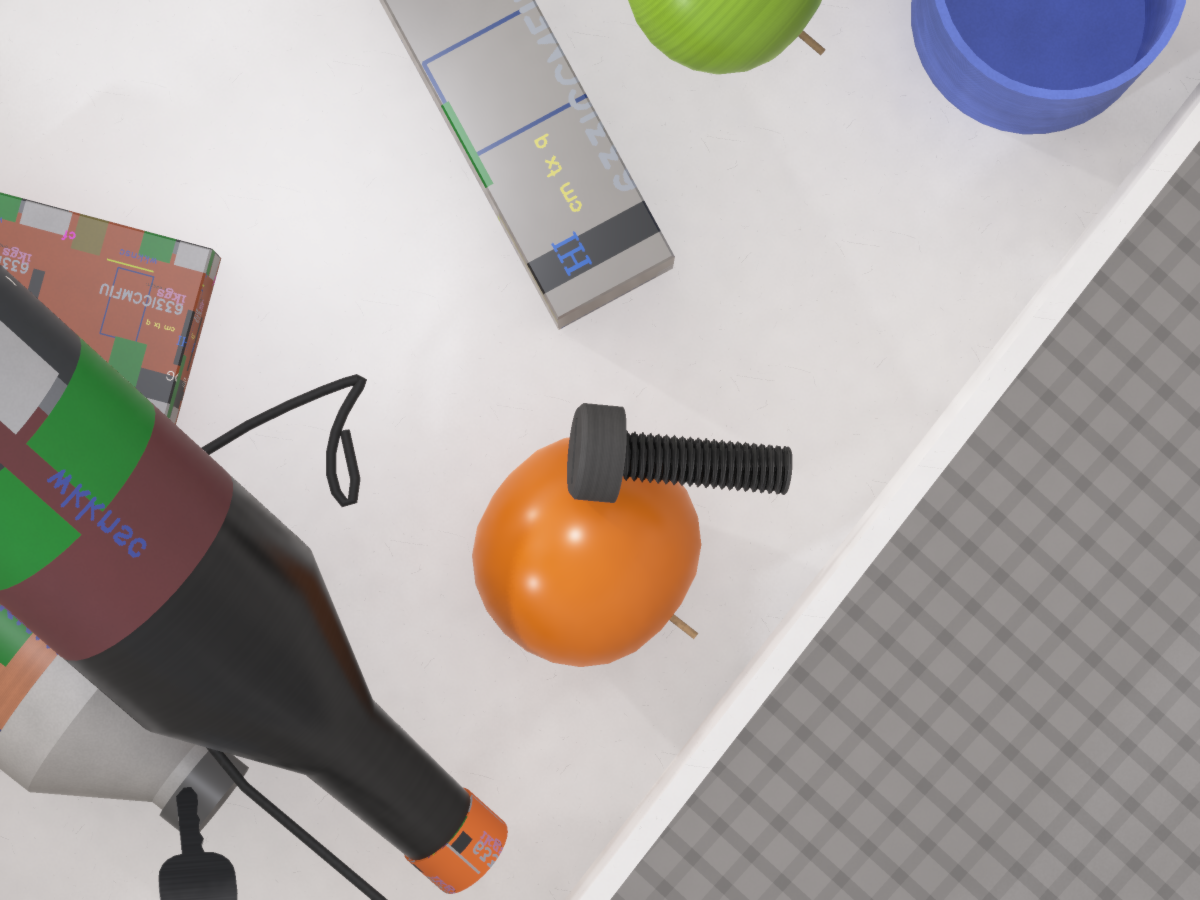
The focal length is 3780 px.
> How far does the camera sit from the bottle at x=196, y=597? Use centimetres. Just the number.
113
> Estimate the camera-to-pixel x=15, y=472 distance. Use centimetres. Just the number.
110
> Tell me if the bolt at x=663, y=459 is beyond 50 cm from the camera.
Yes
